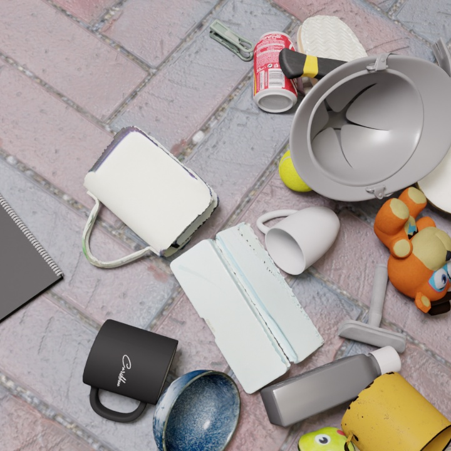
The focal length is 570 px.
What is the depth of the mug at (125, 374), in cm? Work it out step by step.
Edges: (140, 328), (109, 420)
Physical size: about 11.4 cm
Size in pixels = sqrt((140 - 109)^2 + (420 - 328)^2) = 97 px
Distance = focal length * physical size / size in pixels = 570 * 11.4 / 97 = 67.0 cm
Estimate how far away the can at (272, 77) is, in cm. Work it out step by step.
Edges: (271, 31), (275, 113)
Physical size: about 12.1 cm
Size in pixels = sqrt((275 - 271)^2 + (113 - 31)^2) = 82 px
Distance = focal length * physical size / size in pixels = 570 * 12.1 / 82 = 84.1 cm
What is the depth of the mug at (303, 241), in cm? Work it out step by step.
Edges: (256, 225), (339, 225)
Physical size: about 11.4 cm
Size in pixels = 339 - 256 = 83 px
Distance = focal length * physical size / size in pixels = 570 * 11.4 / 83 = 78.3 cm
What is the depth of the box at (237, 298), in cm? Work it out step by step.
Edges: (200, 240), (285, 373)
Physical size: about 20.4 cm
Size in pixels = sqrt((285 - 200)^2 + (373 - 240)^2) = 158 px
Distance = focal length * physical size / size in pixels = 570 * 20.4 / 158 = 73.6 cm
